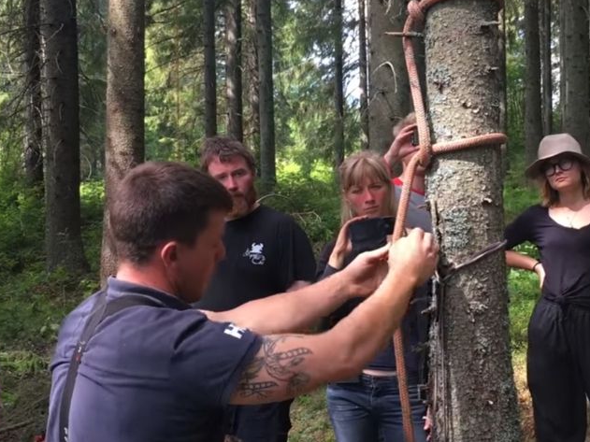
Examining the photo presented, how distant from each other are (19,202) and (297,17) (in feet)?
45.5

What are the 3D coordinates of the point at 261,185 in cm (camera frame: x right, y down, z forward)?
(-67, -72, 1405)

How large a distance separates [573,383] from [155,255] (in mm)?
2200

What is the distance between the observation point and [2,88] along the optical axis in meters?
12.6

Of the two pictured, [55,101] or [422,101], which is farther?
[55,101]

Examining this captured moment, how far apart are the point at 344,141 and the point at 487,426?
1737 cm

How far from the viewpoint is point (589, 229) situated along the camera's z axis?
305 cm

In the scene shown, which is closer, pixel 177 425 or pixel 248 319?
pixel 177 425

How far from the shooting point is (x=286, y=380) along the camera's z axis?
1.61m

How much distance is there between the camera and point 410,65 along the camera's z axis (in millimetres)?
2224

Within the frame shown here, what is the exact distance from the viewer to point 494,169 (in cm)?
226

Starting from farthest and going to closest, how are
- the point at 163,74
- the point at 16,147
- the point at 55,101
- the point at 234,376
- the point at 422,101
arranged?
1. the point at 163,74
2. the point at 16,147
3. the point at 55,101
4. the point at 422,101
5. the point at 234,376

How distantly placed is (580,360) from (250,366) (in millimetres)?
2022

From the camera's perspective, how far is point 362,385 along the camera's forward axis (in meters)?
2.96

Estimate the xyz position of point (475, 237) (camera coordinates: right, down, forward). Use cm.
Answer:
(60, 6, 224)

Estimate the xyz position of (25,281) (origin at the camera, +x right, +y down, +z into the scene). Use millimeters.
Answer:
(-4173, 943, 11217)

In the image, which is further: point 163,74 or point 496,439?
point 163,74

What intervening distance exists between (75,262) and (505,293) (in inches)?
380

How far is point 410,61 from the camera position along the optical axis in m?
2.23

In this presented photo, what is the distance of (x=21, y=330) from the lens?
9223 mm

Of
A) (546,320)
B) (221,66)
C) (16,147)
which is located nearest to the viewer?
(546,320)

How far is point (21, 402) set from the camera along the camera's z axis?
6.90 metres

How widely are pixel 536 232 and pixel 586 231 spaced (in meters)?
0.25
